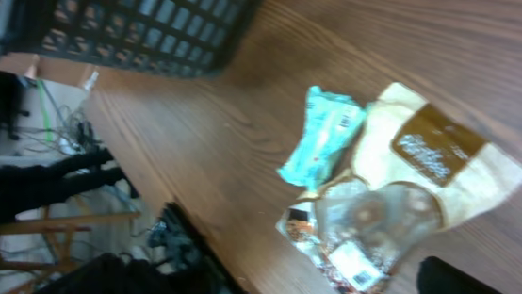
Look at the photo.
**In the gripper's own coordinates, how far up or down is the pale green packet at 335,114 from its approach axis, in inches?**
Move the gripper 1.0 in down.

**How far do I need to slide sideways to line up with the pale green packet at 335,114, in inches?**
Maybe 2.5 in right.

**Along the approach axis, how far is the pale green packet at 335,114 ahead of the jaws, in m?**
The pale green packet at 335,114 is 0.263 m ahead.

